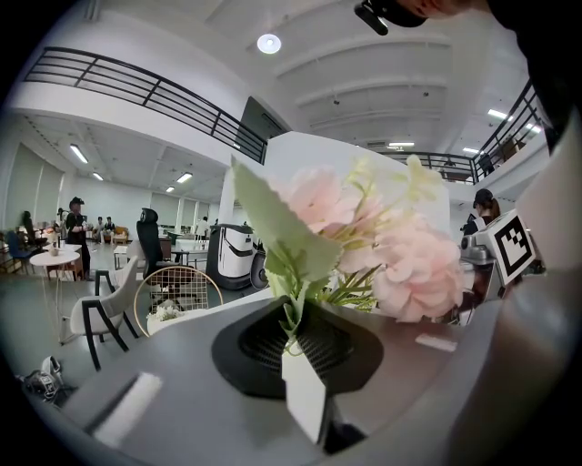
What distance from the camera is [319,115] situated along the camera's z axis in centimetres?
516.7

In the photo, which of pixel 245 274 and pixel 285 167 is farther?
pixel 285 167

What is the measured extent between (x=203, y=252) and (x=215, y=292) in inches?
40.14

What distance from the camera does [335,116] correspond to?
505.4cm

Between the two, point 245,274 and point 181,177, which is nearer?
point 245,274

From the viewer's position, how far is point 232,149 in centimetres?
278.2

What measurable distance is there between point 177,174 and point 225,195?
254.0 cm

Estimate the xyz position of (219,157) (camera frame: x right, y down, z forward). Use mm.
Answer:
(-1515, -1570, 2566)

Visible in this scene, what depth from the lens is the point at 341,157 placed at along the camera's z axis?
2.526m

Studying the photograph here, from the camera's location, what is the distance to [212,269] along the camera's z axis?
2.142 m

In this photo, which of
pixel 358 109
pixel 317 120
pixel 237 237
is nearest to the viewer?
pixel 237 237

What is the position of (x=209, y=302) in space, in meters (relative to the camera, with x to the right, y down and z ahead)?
(-1.110, 0.992, 1.612)

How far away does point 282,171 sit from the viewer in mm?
3289

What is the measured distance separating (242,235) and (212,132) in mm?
2467

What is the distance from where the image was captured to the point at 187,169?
10.925 ft

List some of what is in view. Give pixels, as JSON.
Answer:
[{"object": "blooms", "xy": [400, 258]}]

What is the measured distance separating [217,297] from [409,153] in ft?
19.499

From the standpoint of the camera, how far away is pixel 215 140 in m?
2.390
